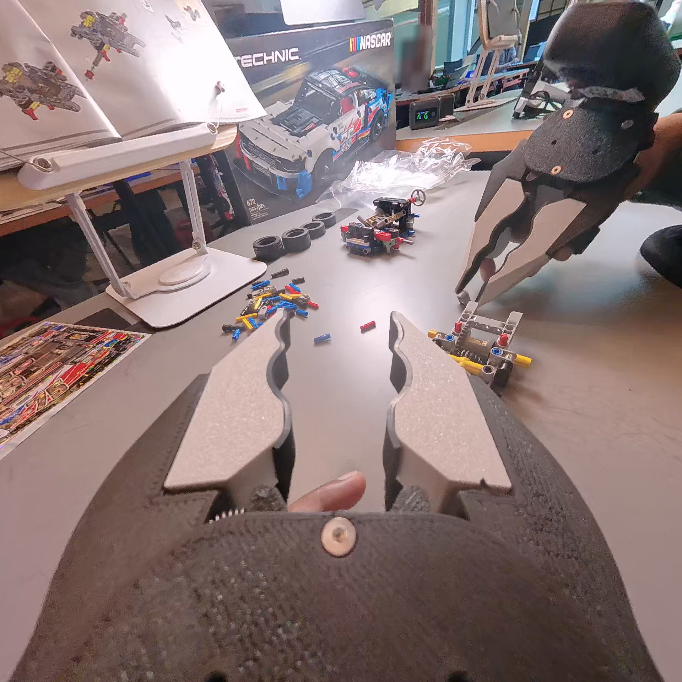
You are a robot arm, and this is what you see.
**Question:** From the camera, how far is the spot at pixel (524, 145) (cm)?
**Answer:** It's about 23.8 centimetres away.

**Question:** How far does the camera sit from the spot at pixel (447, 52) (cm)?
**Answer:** 459.2 centimetres, roughly.

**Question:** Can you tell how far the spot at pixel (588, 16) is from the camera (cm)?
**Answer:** Roughly 14.6 centimetres.

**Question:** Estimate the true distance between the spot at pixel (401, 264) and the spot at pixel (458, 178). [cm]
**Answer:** Around 38.4 centimetres.

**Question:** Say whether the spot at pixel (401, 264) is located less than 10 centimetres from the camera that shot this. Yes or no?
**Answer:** no

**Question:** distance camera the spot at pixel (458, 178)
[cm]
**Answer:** Roughly 60.0 centimetres from the viewpoint.

